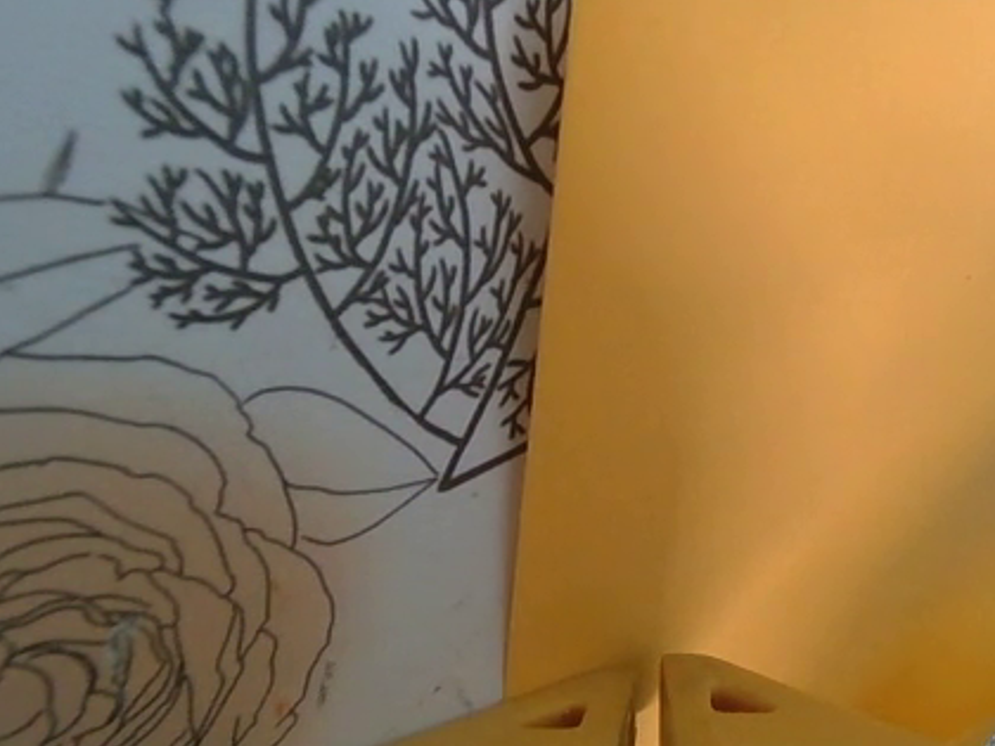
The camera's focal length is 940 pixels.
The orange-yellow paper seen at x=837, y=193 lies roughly 5.3 centimeters from the fingertips.
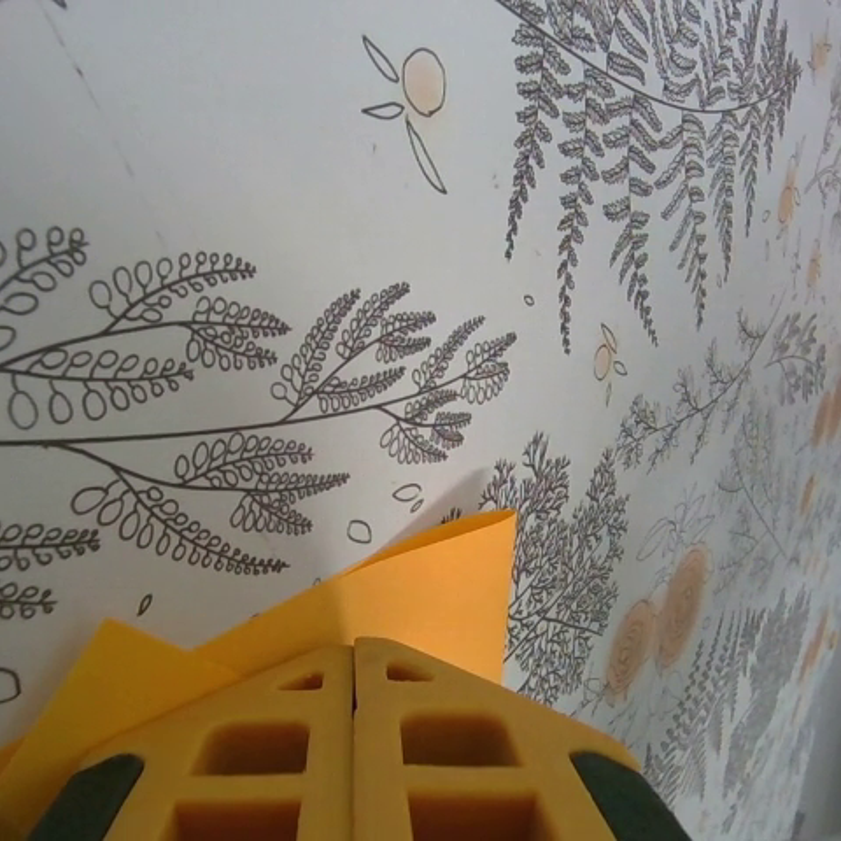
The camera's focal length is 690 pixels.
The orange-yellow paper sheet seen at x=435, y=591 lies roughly 2.0 centimeters from the fingertips.
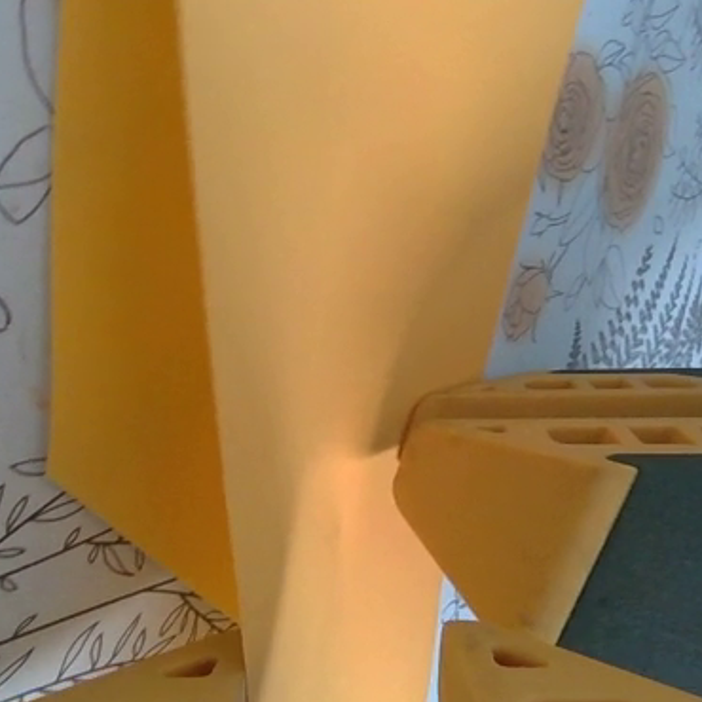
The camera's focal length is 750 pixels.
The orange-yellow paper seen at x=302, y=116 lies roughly 6.8 centimeters from the fingertips.
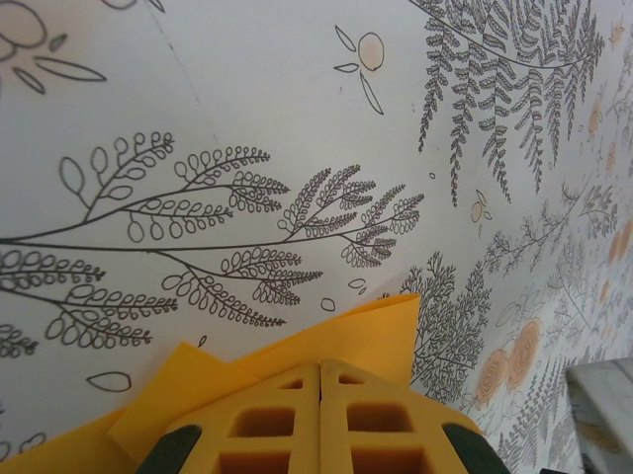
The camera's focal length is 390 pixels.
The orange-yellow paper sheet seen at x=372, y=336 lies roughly 2.1 centimeters from the fingertips.
